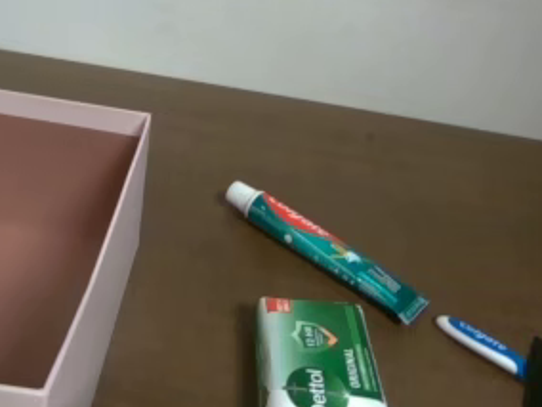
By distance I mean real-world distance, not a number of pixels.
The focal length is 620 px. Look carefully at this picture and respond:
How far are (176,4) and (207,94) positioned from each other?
9.1cm

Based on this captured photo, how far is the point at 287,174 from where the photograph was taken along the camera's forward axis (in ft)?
1.638

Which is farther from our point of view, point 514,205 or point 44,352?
point 514,205

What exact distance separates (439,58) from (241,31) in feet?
0.630

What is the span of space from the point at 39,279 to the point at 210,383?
0.114m

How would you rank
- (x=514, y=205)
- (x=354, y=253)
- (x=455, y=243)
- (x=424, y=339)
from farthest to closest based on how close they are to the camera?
(x=514, y=205) > (x=455, y=243) > (x=354, y=253) > (x=424, y=339)

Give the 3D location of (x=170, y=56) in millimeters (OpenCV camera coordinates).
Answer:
(-101, -147, 605)

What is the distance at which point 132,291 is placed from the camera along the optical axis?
0.352 meters

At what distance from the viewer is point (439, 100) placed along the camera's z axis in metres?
0.632

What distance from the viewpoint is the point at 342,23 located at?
587mm

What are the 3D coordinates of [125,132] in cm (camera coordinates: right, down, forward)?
(-8.1, -3.9, 33.5)

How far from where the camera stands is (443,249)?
454mm

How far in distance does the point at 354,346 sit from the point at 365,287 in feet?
0.239

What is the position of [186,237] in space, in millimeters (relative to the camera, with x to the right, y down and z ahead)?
(-56, 22, 403)

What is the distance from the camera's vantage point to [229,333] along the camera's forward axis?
13.47 inches

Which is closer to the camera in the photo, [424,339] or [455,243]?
[424,339]

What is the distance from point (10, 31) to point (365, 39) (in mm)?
353

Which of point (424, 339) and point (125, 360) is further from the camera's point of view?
point (424, 339)

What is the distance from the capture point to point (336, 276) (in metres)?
0.393

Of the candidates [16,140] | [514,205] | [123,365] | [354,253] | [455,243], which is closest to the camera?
[123,365]

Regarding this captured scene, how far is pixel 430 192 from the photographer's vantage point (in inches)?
20.52

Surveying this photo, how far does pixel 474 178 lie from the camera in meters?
0.557

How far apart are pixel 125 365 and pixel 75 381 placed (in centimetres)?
8.5
